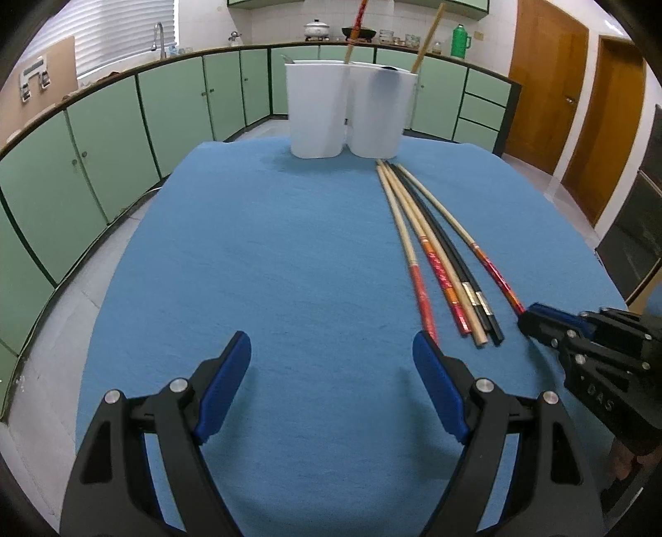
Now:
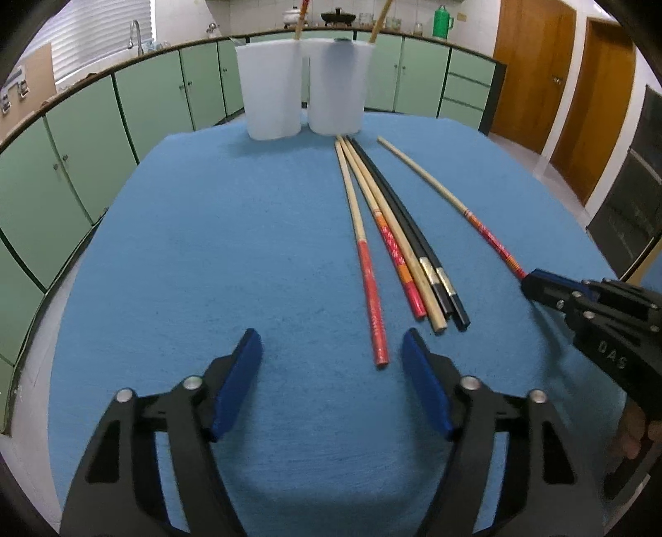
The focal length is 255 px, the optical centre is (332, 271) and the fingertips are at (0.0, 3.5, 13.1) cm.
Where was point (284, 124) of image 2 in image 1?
[326, 144]
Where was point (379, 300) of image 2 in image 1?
[432, 319]
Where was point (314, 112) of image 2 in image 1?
[356, 134]
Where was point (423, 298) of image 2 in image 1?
[468, 317]
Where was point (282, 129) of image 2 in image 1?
[324, 149]
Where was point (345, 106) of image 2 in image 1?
[386, 131]
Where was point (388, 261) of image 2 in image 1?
[436, 284]
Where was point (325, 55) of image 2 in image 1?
[372, 81]
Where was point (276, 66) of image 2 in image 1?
[325, 88]
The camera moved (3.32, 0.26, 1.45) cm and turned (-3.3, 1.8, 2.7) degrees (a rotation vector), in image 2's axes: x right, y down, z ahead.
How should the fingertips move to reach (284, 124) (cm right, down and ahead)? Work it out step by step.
In image 1: (326, 144)
Lens distortion: too large to triangulate
Depth by eye ≈ 25.6 cm
Right of the camera ≈ -5.5 cm
Down from the camera ≈ -17.0 cm
From the fingertips = (right, down, depth) − fingertips = (-5.5, -17.0, 25.6) − (0.0, 3.5, 13.1) = (-5.5, -20.5, 12.5) cm
If I closed now, would that point be between the fingertips? no
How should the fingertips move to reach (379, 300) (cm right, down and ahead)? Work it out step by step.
In image 1: (432, 319)
Lens distortion: too large to triangulate
Depth by eye ≈ 13.6 cm
Right of the camera = (x − centre x) × depth / focal length = (379 − 332) × 13.6 / 255 = 2.5 cm
Down from the camera = (y − centre y) × depth / focal length = (300 − 271) × 13.6 / 255 = 1.5 cm
From the fingertips = (right, down, depth) − fingertips = (2.5, 1.5, 13.6) − (0.0, 3.5, 13.1) = (2.5, -2.0, 0.5) cm
If I closed now, would that point be between the fingertips? maybe
